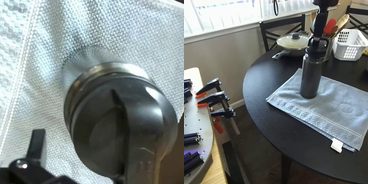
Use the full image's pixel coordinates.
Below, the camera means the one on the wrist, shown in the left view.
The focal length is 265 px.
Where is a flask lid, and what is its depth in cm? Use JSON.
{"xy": [132, 127], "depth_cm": 14.4}
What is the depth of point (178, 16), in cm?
37.9
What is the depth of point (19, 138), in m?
0.44
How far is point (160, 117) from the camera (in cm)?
14.6
